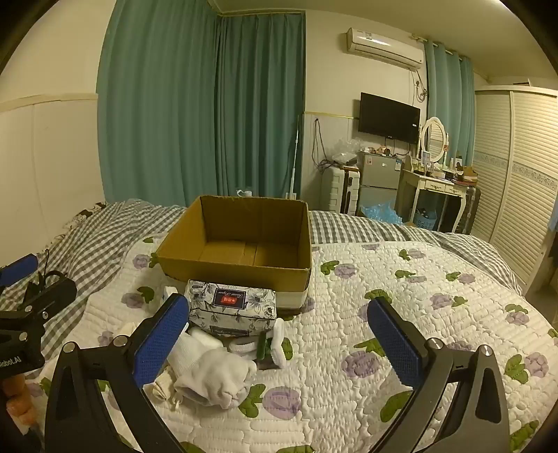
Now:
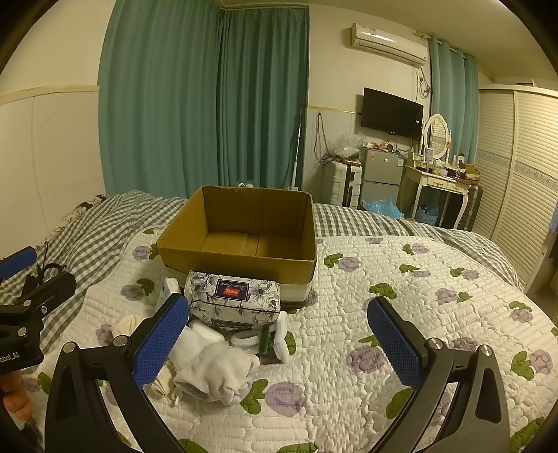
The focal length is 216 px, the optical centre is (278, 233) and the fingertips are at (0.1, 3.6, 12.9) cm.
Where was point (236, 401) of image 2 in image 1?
[235, 405]
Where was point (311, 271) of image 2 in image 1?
[306, 279]
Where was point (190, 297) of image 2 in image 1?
[189, 305]
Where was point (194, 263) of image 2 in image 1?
[193, 272]
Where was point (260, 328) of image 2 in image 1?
[257, 335]
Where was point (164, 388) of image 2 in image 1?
[164, 392]
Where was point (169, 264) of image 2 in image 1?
[169, 273]
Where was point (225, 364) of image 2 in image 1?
[224, 370]
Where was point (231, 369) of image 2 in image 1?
[229, 374]
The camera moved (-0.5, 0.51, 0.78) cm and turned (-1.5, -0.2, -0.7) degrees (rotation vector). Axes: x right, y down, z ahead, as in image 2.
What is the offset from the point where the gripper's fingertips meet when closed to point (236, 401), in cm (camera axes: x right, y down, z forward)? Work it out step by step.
In image 1: (235, 405)
Lens distortion: too large to triangulate
Estimated depth ≈ 16.8 cm
Right of the camera ≈ -4.3 cm
Down from the camera ≈ 17.2 cm
Offset = (right, down, depth) - fingertips = (-4.3, 17.2, 16.8) - (0.1, 3.6, 12.9) = (-4.4, 13.6, 3.9) cm
Would closing now pinch that exact spot? no
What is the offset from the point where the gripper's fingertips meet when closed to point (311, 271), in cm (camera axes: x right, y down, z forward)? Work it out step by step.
In image 1: (306, 279)
Lens distortion: small
Corrected for the turn = (306, 279) rotated by (1.5, 0.2, 0.7) degrees = (306, 273)
Shift in x = 306 - 311 = -5 px, too small to triangulate
Estimated depth ≈ 26.8 cm
Right of the camera = (x - centre x) × depth / focal length = (311 - 278) × 26.8 / 216 = 4.1 cm
Down from the camera = (y - centre y) × depth / focal length = (271 - 233) × 26.8 / 216 = 4.7 cm
Offset = (right, down, depth) - fingertips = (4.1, 4.7, 26.8) - (0.1, 3.6, 12.9) = (4.0, 1.1, 13.9) cm
Would closing now pinch that exact spot? no
